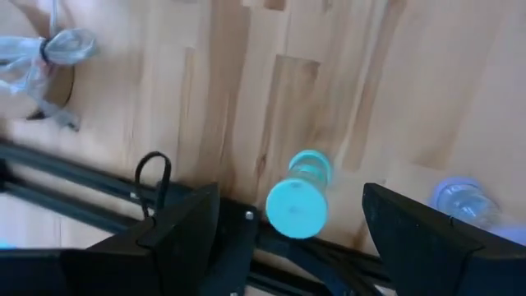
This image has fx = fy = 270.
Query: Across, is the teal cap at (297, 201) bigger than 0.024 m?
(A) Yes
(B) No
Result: (A)
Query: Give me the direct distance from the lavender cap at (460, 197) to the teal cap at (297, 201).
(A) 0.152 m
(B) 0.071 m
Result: (A)
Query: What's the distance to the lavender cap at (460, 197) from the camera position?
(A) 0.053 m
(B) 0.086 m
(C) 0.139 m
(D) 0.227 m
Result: (D)
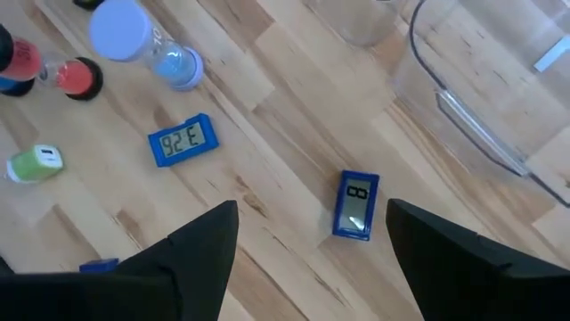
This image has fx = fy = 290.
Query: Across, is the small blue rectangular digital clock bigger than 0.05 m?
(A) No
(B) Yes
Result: (A)
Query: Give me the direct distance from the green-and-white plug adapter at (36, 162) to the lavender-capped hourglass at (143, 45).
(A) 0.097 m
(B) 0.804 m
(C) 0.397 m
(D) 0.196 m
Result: (D)
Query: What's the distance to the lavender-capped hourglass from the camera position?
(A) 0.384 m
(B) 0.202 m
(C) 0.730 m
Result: (B)
